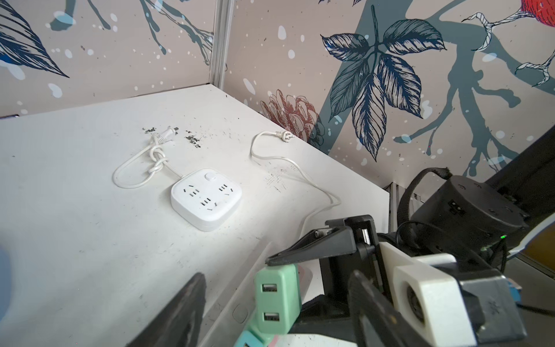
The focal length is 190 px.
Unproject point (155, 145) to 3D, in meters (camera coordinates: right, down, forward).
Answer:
(-0.245, -0.044, 0.395)

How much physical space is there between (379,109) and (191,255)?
565 mm

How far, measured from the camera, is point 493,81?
0.424m

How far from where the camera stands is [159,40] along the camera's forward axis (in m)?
0.540

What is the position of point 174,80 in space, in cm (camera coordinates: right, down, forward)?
(-33.4, -27.0, 63.8)

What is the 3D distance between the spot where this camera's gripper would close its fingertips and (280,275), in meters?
0.061

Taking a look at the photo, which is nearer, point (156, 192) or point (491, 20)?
point (156, 192)

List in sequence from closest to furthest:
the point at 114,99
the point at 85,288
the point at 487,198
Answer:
1. the point at 487,198
2. the point at 85,288
3. the point at 114,99

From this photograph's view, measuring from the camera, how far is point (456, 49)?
0.427m

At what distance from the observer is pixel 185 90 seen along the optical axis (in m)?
0.627

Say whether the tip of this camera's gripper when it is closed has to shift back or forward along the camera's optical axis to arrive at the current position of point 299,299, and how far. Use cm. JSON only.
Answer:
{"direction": "forward", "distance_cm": 7.8}

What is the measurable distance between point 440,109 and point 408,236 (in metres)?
0.441

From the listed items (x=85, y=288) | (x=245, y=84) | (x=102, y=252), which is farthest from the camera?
(x=245, y=84)

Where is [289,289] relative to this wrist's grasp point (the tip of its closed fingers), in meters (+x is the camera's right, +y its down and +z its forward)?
(0.011, 0.037, 0.059)

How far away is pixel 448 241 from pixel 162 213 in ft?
1.201

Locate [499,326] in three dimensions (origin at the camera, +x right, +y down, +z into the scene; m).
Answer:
(0.108, 0.071, 0.094)

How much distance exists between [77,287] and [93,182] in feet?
0.516

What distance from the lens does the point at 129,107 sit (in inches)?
18.86

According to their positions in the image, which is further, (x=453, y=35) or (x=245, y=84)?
(x=245, y=84)

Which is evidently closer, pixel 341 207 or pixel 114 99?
pixel 341 207

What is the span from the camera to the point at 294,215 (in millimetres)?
399

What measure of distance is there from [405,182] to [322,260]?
1.740ft

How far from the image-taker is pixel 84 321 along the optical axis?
0.203m

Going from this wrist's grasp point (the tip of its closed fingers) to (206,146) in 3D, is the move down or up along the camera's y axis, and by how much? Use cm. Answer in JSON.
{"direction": "up", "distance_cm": 10.1}

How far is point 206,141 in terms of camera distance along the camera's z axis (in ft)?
1.581

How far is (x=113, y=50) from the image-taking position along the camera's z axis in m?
0.464

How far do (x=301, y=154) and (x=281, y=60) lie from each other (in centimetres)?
29.3
